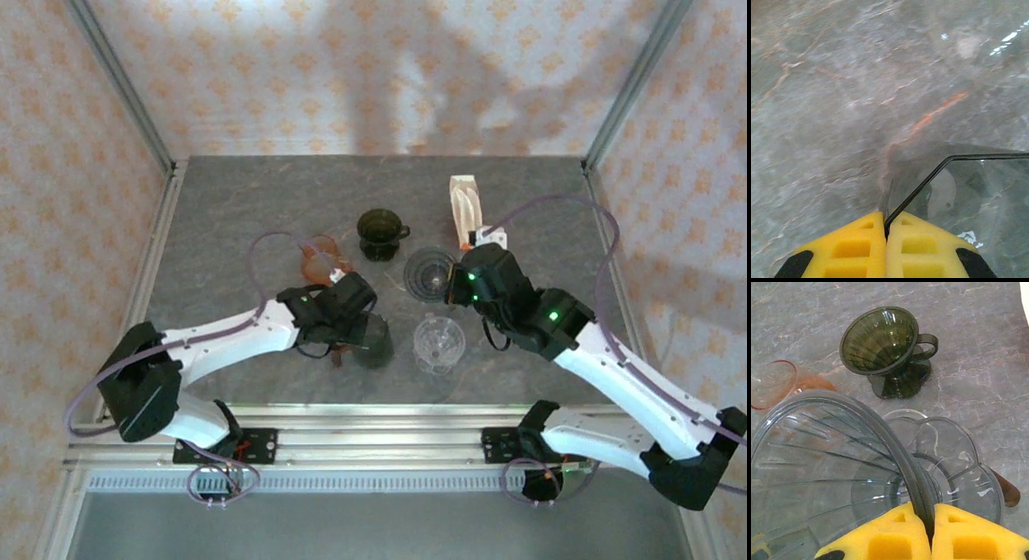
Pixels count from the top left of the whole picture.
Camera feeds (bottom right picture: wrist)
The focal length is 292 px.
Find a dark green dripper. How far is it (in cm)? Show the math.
Pixel: (887, 348)
Endpoints: (856, 319), (923, 381)
Apparent size = sqrt((923 - 856)**2 + (381 - 319)**2) = 91 px
Physical size ~ 12.2 cm
Distance from the camera = focal length * physical size / apparent size = 292 * 12.2 / 91 = 39.1 cm
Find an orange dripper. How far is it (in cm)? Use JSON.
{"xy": [776, 382], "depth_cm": 37.2}
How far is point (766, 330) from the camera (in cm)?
56.1
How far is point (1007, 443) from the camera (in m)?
0.351
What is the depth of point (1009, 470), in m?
0.338
